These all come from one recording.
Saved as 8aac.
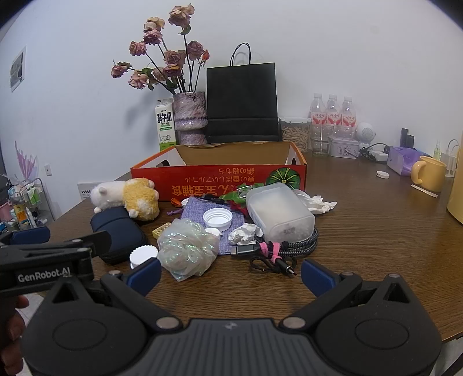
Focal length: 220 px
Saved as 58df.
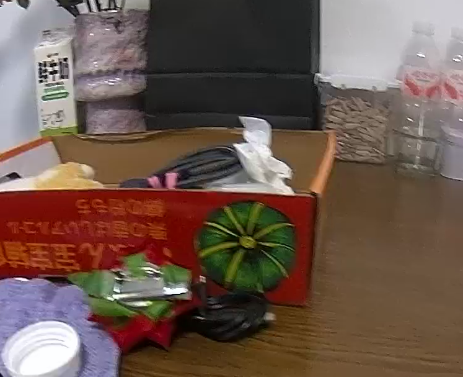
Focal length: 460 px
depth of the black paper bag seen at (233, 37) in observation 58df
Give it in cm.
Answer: 65.2
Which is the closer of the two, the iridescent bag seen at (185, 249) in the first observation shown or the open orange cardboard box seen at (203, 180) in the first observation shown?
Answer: iridescent bag
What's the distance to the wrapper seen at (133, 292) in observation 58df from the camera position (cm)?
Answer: 23.0
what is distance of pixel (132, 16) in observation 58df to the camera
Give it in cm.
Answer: 69.4
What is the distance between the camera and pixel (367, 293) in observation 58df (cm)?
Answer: 28.5
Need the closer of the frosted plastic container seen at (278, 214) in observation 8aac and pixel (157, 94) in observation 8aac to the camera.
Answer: frosted plastic container seen at (278, 214) in observation 8aac
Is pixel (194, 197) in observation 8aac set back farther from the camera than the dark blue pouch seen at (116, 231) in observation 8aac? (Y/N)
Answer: Y
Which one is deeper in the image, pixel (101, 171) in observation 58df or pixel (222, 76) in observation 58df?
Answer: pixel (222, 76) in observation 58df
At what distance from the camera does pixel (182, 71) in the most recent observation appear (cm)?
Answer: 68.6
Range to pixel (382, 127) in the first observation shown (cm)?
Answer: 68.6
